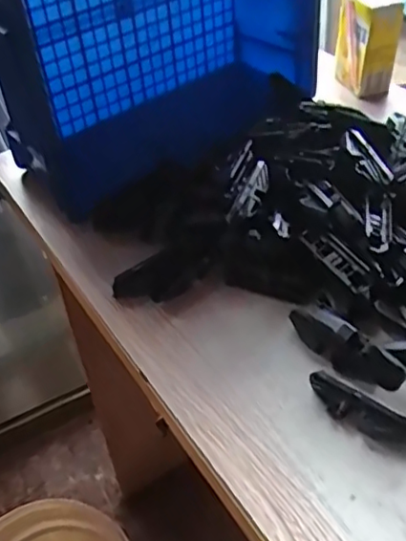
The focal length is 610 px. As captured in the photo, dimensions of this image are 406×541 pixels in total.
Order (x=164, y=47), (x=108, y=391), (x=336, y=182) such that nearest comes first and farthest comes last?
(x=336, y=182)
(x=164, y=47)
(x=108, y=391)

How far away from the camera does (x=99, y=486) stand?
47.25 inches

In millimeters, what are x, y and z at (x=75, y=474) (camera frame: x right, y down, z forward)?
(-257, 410, 1244)

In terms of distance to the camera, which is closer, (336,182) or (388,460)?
(388,460)

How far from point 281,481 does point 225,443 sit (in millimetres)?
44

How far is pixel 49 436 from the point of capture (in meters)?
1.324

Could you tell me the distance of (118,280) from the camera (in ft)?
1.651

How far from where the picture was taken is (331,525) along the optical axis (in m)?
0.369

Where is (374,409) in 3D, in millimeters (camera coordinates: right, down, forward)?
(112, 90, 405)

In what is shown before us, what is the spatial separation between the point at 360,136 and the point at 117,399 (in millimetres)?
657

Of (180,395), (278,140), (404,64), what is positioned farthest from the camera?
(404,64)

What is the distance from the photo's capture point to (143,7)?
66.0cm

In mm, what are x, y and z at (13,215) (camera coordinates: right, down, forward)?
(-363, -105, 1152)

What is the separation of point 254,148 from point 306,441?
26.5 cm

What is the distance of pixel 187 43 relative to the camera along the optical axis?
0.721 metres

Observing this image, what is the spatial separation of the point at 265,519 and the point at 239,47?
57.7cm

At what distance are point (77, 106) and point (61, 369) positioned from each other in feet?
2.873

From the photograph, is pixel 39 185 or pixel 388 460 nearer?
pixel 388 460

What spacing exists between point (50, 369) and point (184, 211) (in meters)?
0.977

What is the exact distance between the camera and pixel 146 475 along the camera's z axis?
111.9 centimetres

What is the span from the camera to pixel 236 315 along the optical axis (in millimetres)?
502

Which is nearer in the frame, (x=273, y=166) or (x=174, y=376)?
(x=174, y=376)

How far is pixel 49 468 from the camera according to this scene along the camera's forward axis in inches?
49.29
